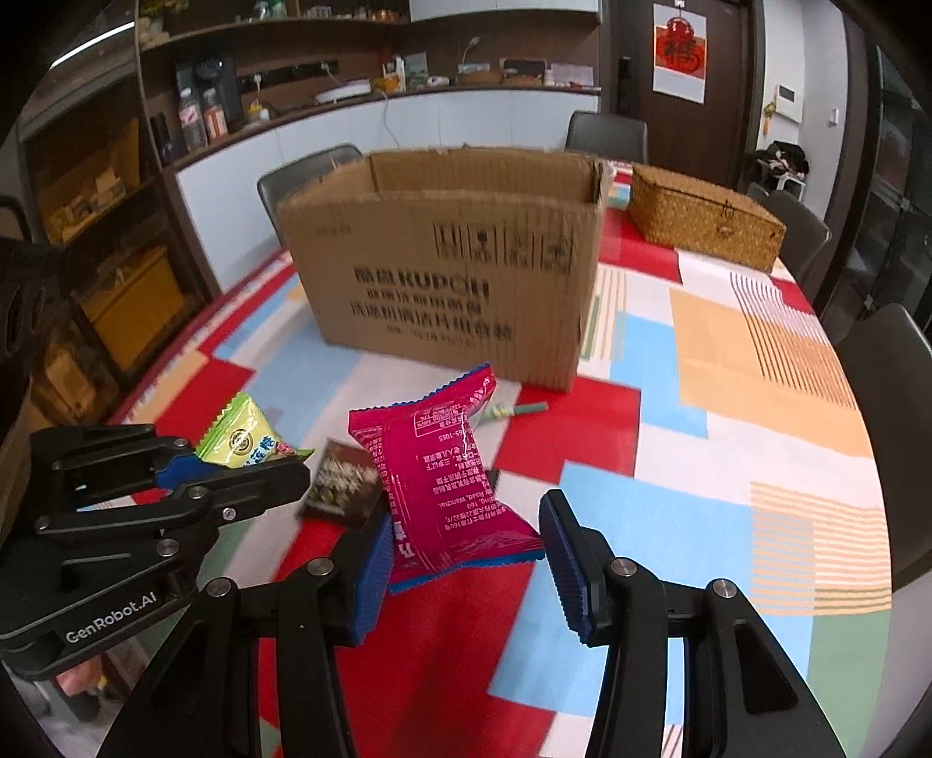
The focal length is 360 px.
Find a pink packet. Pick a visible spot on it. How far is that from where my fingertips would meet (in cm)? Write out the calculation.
Where the fingertips would meet: pixel (474, 500), depth ≈ 12.9 cm
Pink packet: pixel (448, 516), depth ≈ 10.3 cm
Ahead = object depth - fingertip depth = 10.3 - 12.9 = -2.6 cm
Right of the fingertips ≈ -0.8 cm
Down from the fingertips ≈ -0.3 cm
Total distance = √(ahead² + right² + down²) = √((-2.6)² + (-0.8)² + (-0.3)²) = 2.7 cm
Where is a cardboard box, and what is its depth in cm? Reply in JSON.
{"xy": [461, 259], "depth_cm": 20.5}
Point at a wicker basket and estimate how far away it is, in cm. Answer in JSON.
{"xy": [674, 209], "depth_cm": 39.9}
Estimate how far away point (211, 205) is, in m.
0.709
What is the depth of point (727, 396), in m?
0.260
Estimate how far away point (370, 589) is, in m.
0.077
